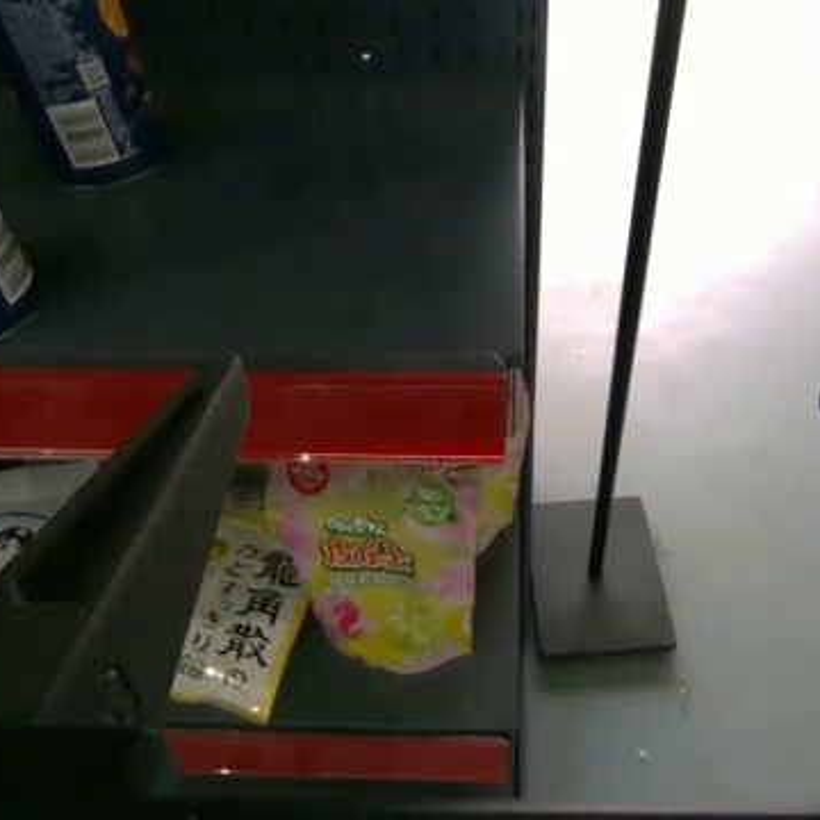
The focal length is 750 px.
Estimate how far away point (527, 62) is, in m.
0.506
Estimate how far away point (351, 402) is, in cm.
30.3
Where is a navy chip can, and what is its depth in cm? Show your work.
Position in the image: (62, 37)
Edge pixels: (19, 103), (133, 54)
Apparent size = sqrt((133 - 19)**2 + (103 - 54)**2) = 124 px
Actual size ~ 6.2 cm
Distance from the camera = focal length * actual size / apparent size = 750 * 6.2 / 124 = 37.5 cm
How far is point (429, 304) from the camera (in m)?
0.323
